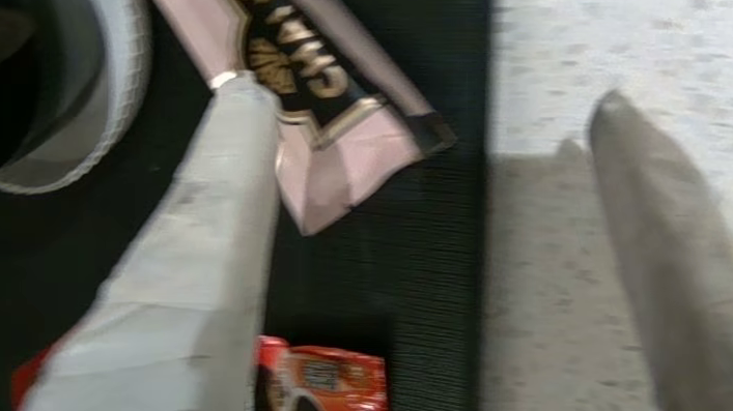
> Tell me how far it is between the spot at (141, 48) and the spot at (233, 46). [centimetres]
3.3
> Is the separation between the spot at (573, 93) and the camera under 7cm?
no
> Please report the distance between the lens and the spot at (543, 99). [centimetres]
16.9
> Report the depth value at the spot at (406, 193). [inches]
7.4
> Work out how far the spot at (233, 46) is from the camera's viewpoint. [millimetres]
190
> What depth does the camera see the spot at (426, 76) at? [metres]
0.177
